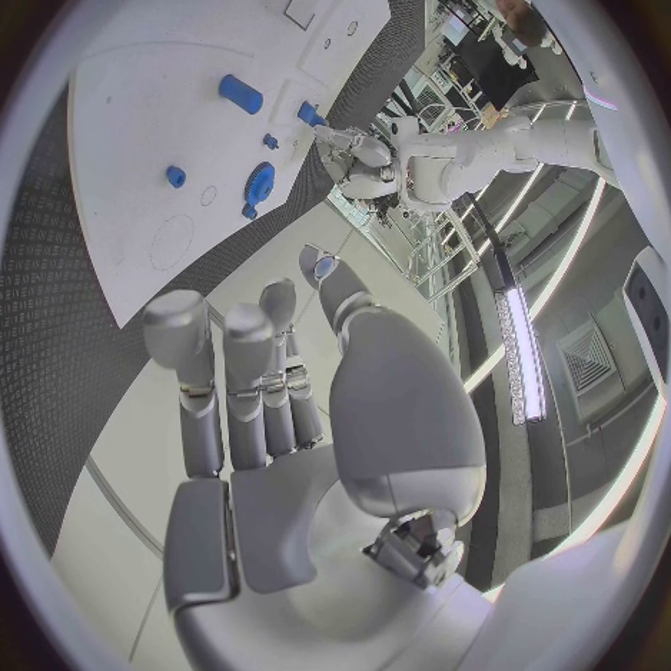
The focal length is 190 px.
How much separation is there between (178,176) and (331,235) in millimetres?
1246

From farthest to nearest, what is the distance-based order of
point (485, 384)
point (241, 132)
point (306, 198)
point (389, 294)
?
1. point (485, 384)
2. point (389, 294)
3. point (306, 198)
4. point (241, 132)

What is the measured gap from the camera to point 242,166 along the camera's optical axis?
0.204 meters

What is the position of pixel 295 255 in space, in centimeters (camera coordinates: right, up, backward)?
(-25.0, 40.3, -115.9)

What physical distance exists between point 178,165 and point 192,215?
0.225 ft

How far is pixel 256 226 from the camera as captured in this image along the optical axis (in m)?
0.383

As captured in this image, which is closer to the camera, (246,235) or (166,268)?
(166,268)

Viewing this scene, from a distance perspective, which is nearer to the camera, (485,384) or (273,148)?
(273,148)

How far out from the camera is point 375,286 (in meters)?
1.235

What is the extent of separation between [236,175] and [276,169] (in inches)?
4.09

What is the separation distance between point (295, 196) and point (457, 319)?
110.91 inches

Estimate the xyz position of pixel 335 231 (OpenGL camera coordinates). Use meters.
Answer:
(0.003, 0.583, -1.274)

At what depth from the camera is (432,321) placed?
4.295 ft

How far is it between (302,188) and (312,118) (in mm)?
278

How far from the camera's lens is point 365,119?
1.476 ft

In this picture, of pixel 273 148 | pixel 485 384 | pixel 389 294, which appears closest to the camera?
pixel 273 148

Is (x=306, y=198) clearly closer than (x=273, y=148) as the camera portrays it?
No

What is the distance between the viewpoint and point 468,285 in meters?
2.769

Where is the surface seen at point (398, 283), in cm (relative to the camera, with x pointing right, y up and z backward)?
(43.3, 28.1, -127.1)

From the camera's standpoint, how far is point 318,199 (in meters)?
0.673

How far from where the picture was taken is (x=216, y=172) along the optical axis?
17.0 centimetres

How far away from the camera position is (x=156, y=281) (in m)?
0.177

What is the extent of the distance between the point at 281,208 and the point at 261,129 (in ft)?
0.855
